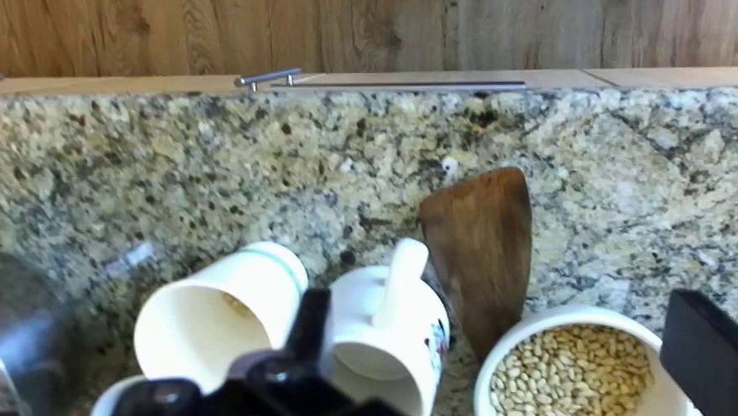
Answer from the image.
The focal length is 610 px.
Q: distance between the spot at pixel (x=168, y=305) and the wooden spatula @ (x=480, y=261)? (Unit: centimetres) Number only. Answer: 21.0
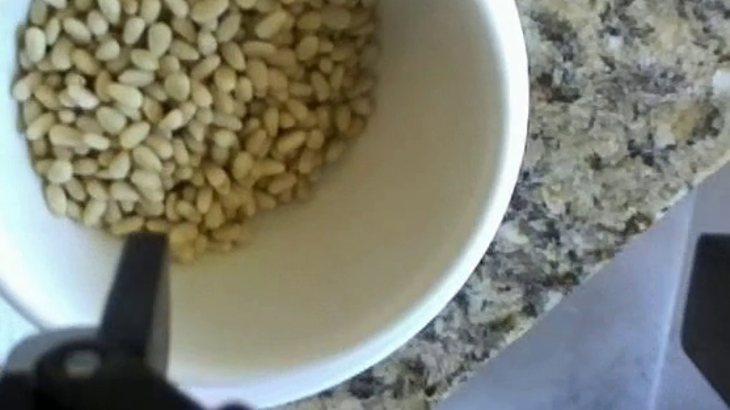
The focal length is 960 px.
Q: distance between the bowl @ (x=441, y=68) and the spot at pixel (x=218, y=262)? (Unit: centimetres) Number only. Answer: 8.1
